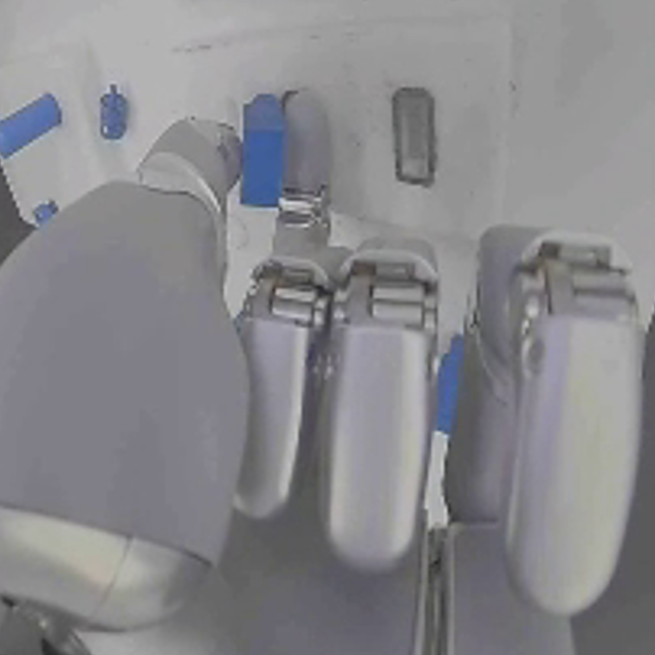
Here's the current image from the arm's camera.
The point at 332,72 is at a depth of 11.6 centimeters.
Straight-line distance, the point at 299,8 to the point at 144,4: 6.6 centimeters.
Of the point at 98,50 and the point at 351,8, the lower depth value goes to the point at 351,8.
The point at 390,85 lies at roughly 11.1 centimeters from the camera.
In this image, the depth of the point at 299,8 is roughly 11.3 centimeters.
